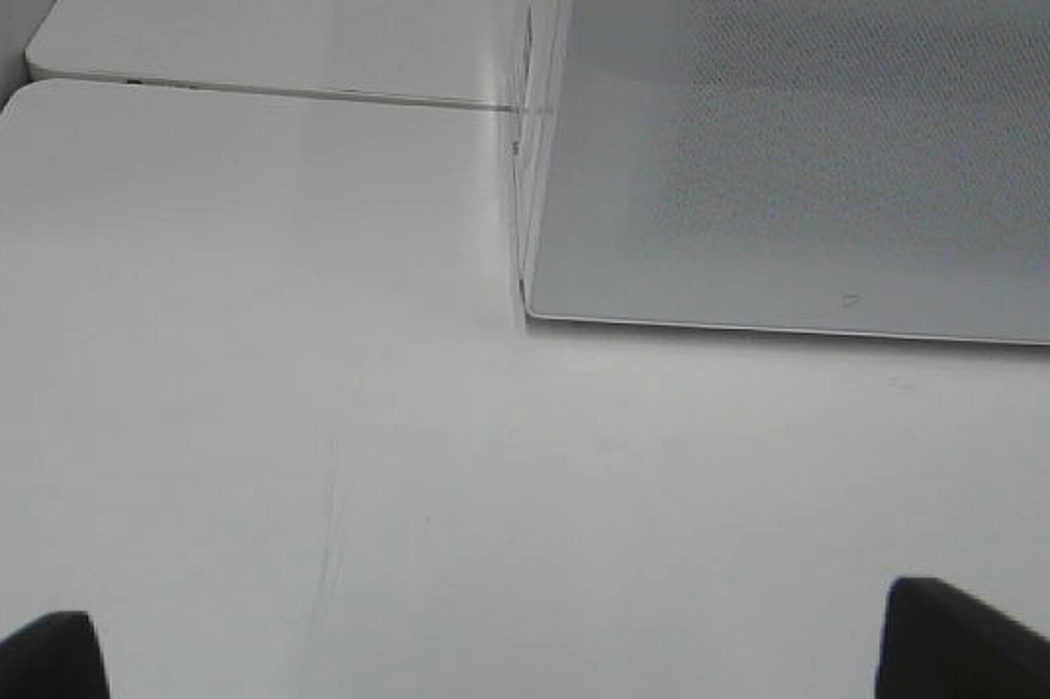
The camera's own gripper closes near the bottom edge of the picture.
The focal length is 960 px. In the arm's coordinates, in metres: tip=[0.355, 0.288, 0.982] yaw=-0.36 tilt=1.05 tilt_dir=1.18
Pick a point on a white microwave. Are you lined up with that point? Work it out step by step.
White microwave: pixel (817, 177)
Where the gripper would land, going straight down: below the picture
Gap right in the picture ≈ 0.163 m
Gap up in the picture ≈ 0.334 m
Picture right, in the arm's axes = (cos(yaw), sin(yaw)) = (cos(-0.36), sin(-0.36)) = (0.936, -0.352)
Picture up, in the arm's axes = (-sin(yaw), cos(yaw)) = (0.352, 0.936)
Move = gap right × picture right + gap up × picture up = 0.163 × (0.936, -0.352) + 0.334 × (0.352, 0.936) = (0.270, 0.255) m
Target = tip + move = (0.355, 0.288) + (0.270, 0.255) = (0.625, 0.543) m
Distance to move = √(0.270² + 0.255²) = 0.371 m
Lined up (within 0.02 m)? 0.371 ≥ 0.02, so no
